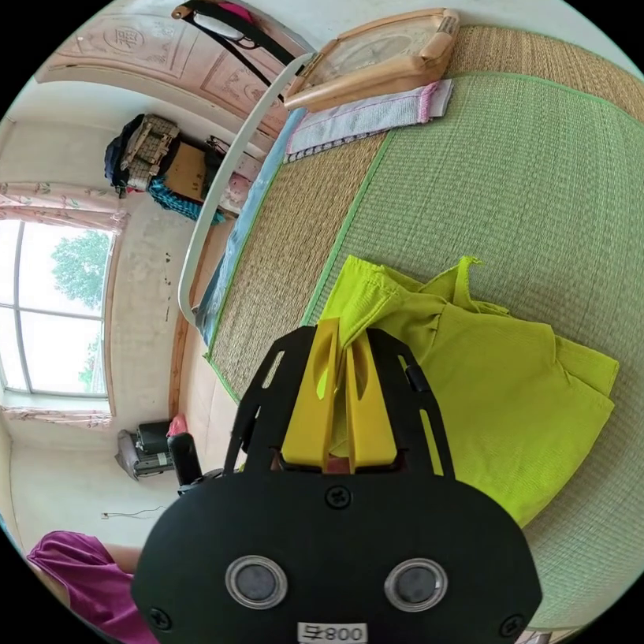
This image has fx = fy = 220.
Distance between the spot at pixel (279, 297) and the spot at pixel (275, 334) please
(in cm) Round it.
Somewhere around 8 centimeters.
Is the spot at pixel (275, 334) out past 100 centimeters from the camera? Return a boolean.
false
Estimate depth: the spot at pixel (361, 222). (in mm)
359 millimeters.
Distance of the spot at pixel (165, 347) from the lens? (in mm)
Roughly 2849 millimeters.
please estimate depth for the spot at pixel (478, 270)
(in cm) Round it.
Roughly 23 centimeters from the viewpoint.
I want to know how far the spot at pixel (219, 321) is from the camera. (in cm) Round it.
I'd say 67 centimeters.
